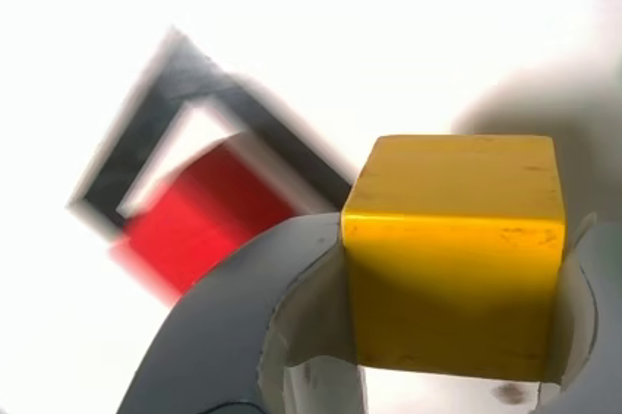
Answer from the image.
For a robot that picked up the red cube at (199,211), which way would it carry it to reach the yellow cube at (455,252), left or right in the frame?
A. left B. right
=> B
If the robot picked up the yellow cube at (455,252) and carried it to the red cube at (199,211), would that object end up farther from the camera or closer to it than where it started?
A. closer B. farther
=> B
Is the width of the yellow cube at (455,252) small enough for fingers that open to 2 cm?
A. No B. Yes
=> A
